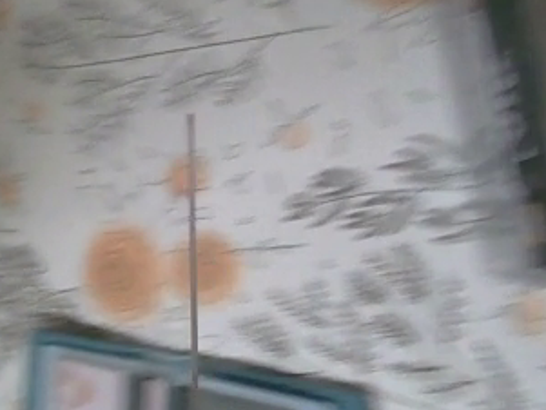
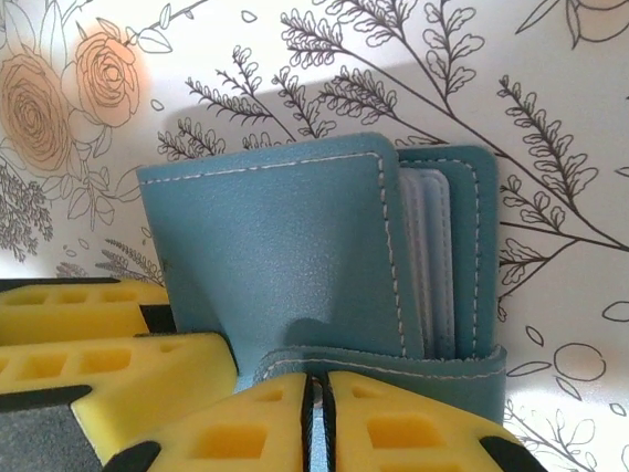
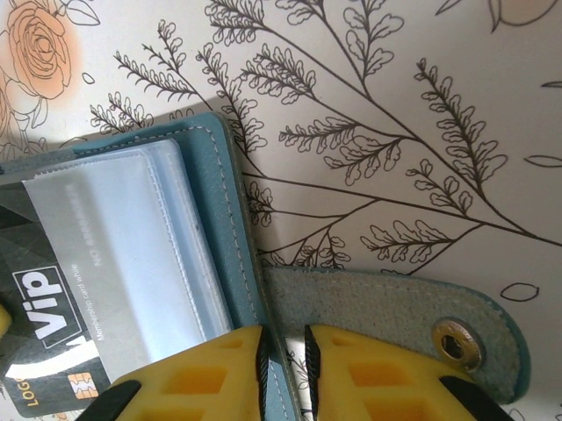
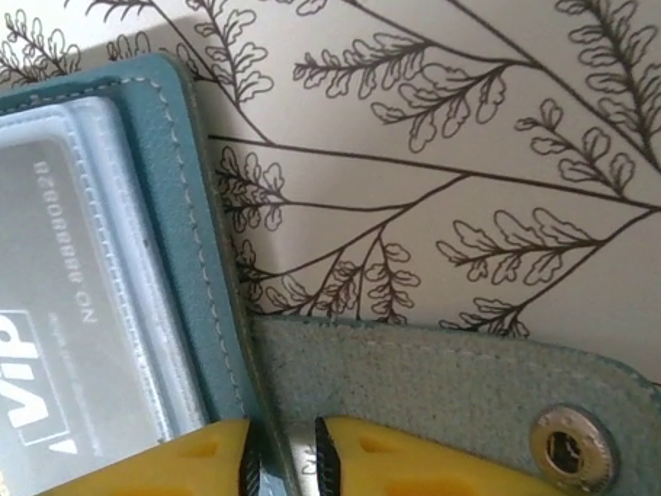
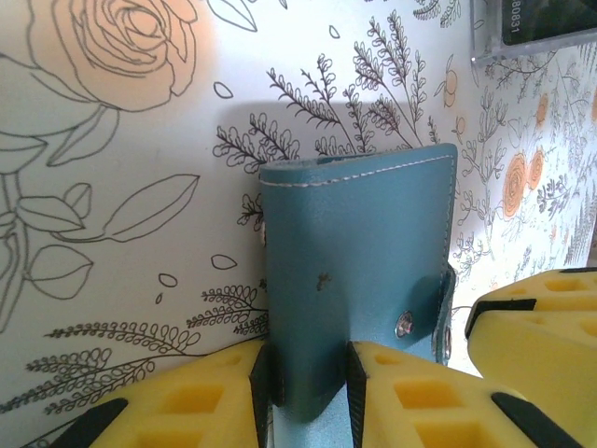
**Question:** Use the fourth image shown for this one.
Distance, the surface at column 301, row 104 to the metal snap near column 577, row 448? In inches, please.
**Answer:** About 2.2 in, straight-line.

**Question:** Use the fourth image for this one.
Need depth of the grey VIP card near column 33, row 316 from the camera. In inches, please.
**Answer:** That's 3.7 in.

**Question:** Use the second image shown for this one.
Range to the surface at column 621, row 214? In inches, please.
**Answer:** That's 3.0 in.

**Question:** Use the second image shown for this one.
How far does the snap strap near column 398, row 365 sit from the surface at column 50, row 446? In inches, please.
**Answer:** Around 2.6 in, point to point.

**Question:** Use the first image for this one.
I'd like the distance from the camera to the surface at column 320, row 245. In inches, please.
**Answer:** About 10.3 in.

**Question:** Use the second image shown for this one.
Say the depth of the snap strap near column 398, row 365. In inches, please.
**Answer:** Close to 3.4 in.

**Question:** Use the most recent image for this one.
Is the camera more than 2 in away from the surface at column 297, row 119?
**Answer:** Yes

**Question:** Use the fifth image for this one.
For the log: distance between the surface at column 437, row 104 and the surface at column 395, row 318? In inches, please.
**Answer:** Roughly 3.2 in.

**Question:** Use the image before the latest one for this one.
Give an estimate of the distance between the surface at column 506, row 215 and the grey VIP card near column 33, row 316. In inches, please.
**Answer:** It comes to 3.0 in.

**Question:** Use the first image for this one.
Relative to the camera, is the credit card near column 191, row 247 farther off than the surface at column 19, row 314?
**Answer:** No

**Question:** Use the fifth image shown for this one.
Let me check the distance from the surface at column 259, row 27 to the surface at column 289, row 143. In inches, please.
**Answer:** They're about 1.0 in apart.

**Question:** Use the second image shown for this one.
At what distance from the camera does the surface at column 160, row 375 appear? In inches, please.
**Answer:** Depth: 3.6 in.

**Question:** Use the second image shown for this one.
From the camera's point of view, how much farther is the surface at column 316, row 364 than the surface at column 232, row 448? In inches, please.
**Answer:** 0.8 in behind.

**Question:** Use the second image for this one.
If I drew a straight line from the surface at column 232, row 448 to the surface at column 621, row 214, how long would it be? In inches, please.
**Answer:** Roughly 3.1 in.

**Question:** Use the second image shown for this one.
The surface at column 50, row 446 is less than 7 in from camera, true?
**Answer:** Yes

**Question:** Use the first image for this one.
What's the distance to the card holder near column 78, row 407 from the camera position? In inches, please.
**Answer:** It's about 11.7 in away.

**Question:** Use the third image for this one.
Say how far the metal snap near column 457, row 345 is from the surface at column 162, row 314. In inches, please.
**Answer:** About 3.0 in.

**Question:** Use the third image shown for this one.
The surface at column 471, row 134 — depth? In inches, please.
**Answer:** Around 2.5 in.

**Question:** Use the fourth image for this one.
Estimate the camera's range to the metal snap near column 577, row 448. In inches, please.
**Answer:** Depth: 2.9 in.

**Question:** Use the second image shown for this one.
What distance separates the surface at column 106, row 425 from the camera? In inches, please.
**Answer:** The surface at column 106, row 425 sits about 3.2 in away.

